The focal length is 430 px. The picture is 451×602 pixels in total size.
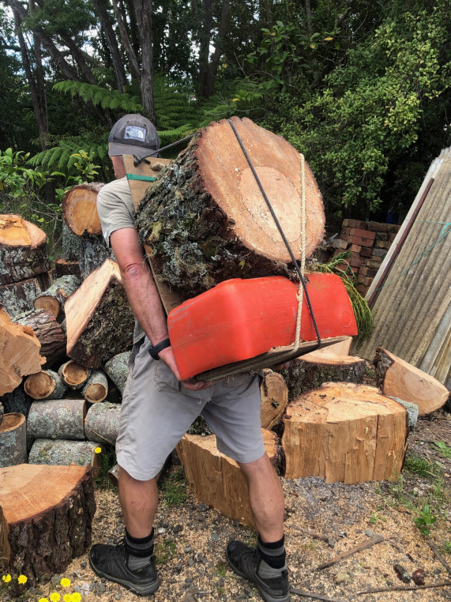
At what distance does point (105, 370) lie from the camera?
2862 mm

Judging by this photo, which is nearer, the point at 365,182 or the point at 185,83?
the point at 365,182

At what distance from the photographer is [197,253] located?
138 cm

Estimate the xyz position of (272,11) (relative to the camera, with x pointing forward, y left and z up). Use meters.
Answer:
(6.38, -0.69, 4.27)

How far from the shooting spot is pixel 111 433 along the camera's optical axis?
250cm

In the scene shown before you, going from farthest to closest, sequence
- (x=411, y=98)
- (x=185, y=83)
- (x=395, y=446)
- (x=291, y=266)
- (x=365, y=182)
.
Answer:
(x=185, y=83) > (x=365, y=182) > (x=411, y=98) > (x=395, y=446) > (x=291, y=266)

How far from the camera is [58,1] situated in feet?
22.0

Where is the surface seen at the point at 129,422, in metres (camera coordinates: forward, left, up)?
(1.64, 0.36, -0.46)

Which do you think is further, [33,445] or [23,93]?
[23,93]

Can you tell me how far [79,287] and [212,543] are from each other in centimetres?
203

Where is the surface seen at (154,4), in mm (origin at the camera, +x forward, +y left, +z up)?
(7209, 1182, 4934)

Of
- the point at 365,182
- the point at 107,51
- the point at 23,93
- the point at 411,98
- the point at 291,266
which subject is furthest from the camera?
the point at 23,93

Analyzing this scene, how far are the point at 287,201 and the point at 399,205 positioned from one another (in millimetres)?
4858

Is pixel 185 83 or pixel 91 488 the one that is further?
pixel 185 83

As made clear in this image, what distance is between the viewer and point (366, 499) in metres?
2.33

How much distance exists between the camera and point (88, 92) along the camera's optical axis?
633 centimetres

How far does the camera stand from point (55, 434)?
8.35 feet

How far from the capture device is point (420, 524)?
2.10 metres

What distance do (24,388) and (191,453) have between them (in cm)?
113

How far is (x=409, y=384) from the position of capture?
3.22m

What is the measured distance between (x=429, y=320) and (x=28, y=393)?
3.20 metres

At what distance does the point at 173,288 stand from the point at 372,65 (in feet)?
14.1

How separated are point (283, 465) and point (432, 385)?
4.75 feet
